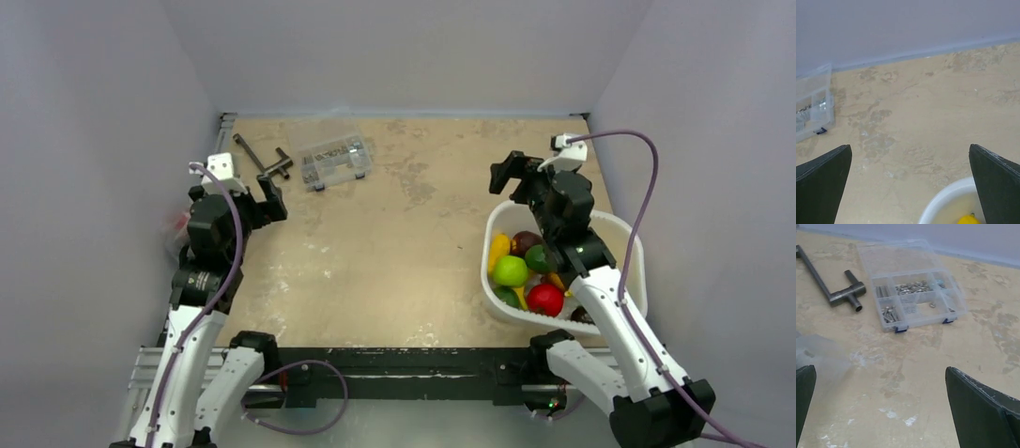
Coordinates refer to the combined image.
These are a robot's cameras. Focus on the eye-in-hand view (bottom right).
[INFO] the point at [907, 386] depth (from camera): 43cm
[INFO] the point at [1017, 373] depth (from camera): 50cm
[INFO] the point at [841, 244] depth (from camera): 57cm
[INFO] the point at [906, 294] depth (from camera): 49cm
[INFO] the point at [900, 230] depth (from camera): 60cm
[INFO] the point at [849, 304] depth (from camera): 48cm
